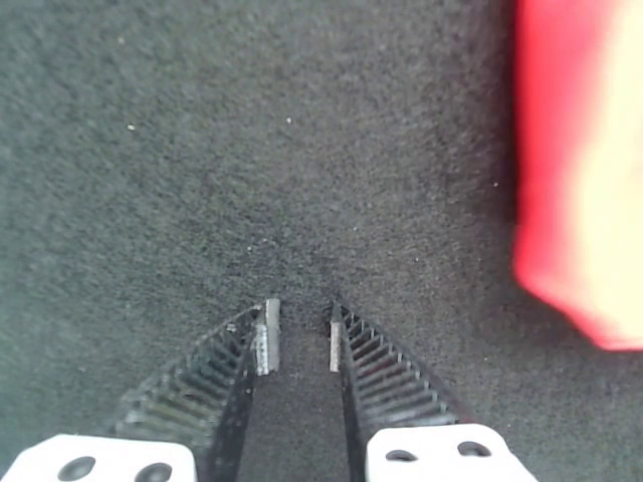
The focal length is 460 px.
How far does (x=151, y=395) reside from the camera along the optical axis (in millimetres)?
88

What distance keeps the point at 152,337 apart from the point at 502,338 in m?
0.121

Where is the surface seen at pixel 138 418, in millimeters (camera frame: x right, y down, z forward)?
(-31, 33, 83)

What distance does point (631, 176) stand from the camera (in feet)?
0.395

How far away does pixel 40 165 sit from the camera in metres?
0.141

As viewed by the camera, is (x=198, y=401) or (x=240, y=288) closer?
(x=198, y=401)

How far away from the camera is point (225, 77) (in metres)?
0.134

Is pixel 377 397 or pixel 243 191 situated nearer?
pixel 377 397

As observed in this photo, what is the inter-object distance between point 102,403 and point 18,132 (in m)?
0.096

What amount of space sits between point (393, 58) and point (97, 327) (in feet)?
0.426

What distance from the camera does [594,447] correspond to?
170 mm

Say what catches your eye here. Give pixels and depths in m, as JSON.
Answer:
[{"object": "red shirt", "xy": [583, 171], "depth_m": 0.121}]

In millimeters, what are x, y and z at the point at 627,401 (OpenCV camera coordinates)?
(114, 60, 164)

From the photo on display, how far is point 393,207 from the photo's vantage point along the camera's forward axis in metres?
0.145

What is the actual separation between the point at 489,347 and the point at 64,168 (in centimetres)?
15.2

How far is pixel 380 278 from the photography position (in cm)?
15.2

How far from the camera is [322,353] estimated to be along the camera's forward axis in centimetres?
16.0
